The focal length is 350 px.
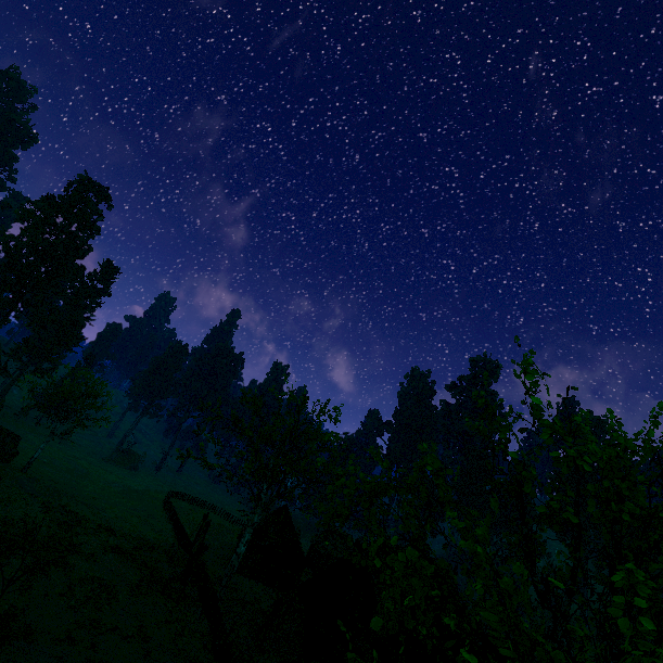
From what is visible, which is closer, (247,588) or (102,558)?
(102,558)

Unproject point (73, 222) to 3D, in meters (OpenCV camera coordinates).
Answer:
(-46.24, -19.38, 62.68)

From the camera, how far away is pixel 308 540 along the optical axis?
76.9 metres

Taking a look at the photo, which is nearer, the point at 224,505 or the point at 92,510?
the point at 92,510

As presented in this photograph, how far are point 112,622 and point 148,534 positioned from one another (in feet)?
52.0

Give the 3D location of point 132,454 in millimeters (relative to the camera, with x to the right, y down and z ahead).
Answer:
(-42350, 26241, 73751)

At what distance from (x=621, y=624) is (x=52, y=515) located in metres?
35.5

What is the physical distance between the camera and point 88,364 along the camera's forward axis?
71807mm

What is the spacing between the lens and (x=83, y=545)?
24174mm

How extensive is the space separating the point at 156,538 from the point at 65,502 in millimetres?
8669

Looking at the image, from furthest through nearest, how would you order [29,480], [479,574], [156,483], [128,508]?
[156,483]
[128,508]
[29,480]
[479,574]

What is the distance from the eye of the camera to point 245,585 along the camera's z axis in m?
36.4

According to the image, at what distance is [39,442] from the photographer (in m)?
56.0

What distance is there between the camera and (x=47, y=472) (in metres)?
40.1

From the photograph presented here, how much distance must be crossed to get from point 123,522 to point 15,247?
51.6m

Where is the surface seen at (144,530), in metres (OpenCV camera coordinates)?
(-18.49, 19.72, 34.12)

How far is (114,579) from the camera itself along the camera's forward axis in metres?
22.0

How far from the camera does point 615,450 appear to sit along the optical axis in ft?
17.8

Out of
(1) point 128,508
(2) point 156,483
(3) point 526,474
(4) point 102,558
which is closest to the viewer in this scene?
(3) point 526,474

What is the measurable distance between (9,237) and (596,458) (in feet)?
263

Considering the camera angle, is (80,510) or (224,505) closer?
(80,510)

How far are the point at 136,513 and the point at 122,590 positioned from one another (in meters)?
20.2

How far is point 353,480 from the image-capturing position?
6.64 m
